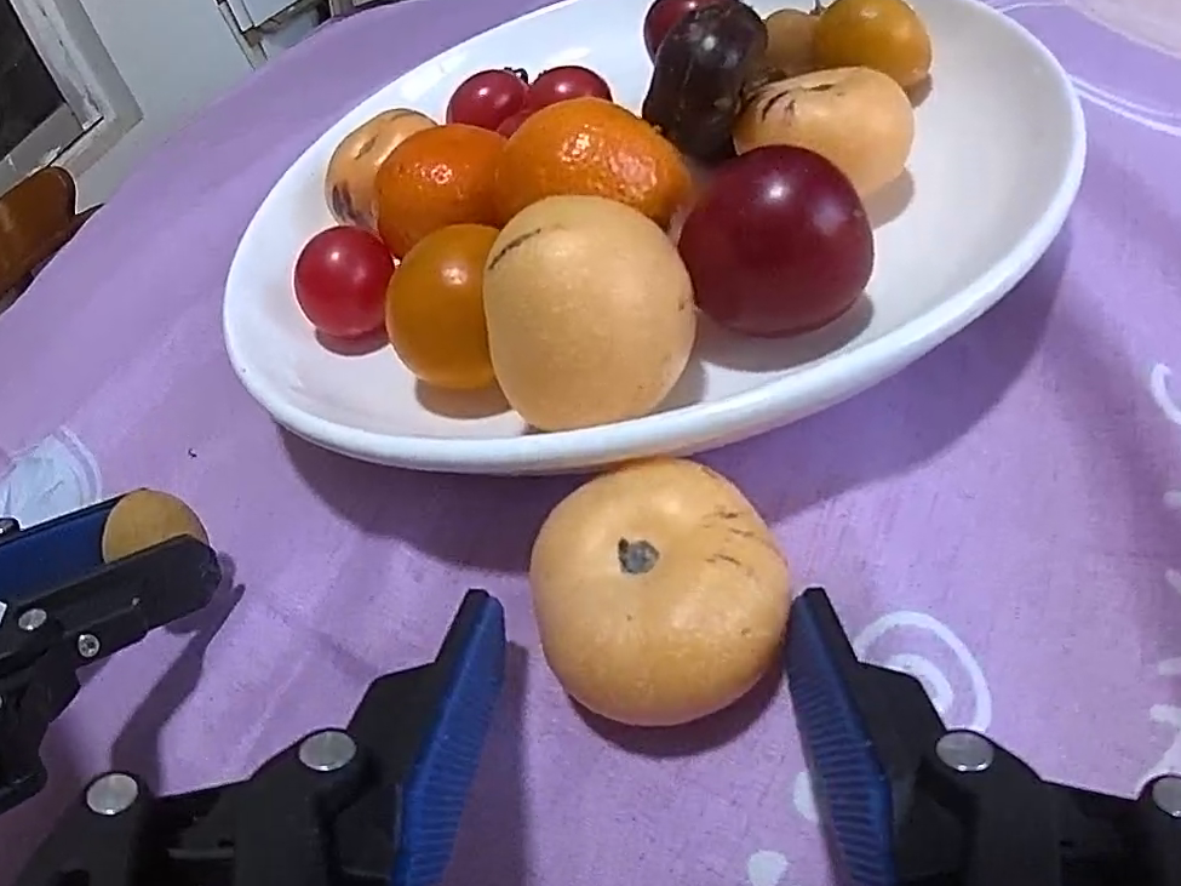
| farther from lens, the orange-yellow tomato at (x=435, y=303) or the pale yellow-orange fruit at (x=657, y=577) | The orange-yellow tomato |
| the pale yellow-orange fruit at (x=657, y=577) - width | 0.040 meters |
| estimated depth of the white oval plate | 0.165 meters |
